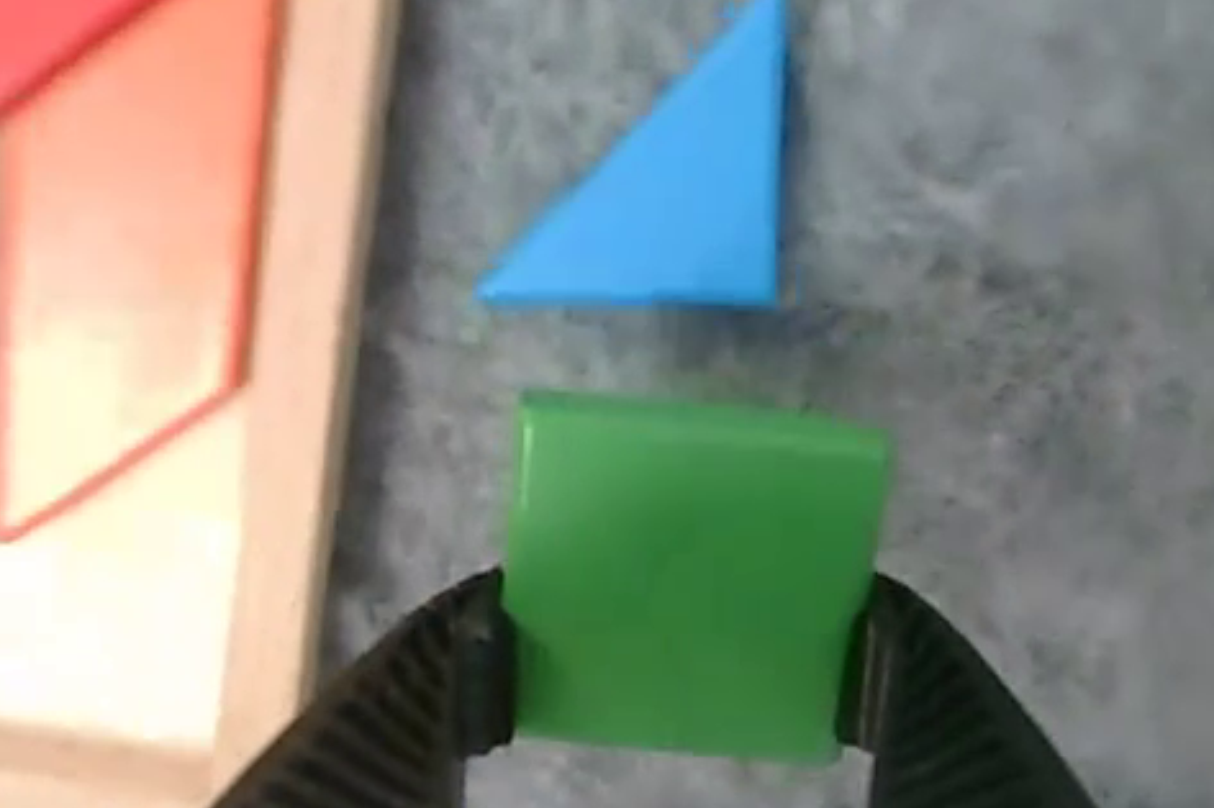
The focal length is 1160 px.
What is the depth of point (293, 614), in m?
0.140
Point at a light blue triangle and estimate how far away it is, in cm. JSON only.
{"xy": [673, 183], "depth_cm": 12.8}
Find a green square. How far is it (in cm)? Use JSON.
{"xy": [689, 578], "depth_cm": 11.5}
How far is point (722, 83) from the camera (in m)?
0.125
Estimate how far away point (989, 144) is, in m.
0.134
